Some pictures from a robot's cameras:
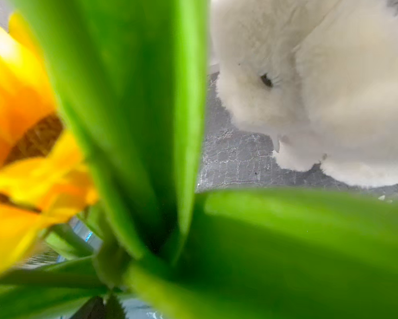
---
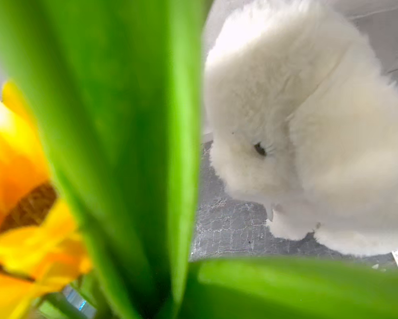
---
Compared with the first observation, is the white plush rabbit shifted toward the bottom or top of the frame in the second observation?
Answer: Bottom
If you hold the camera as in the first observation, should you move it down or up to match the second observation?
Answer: Up
